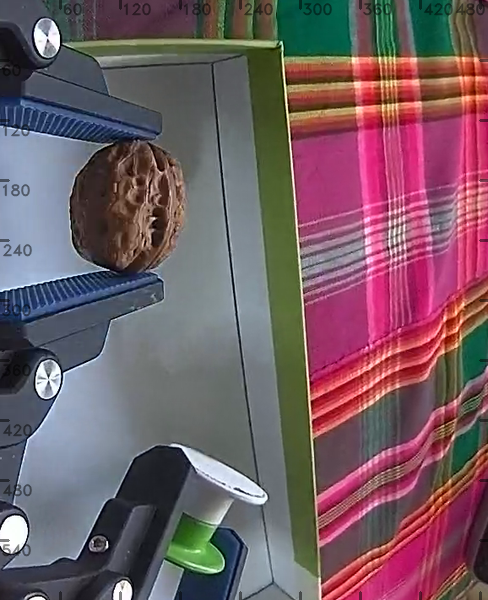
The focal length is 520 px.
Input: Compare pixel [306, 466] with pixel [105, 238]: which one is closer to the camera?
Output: pixel [105, 238]
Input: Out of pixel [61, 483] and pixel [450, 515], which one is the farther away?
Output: pixel [450, 515]
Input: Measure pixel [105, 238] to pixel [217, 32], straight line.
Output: roughly 8.7 centimetres
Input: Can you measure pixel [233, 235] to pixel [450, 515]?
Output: roughly 30.2 centimetres
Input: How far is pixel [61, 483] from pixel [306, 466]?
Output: roughly 8.4 centimetres
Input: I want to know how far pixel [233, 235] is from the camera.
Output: roughly 16.8 centimetres
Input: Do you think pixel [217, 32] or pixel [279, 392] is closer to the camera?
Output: pixel [217, 32]
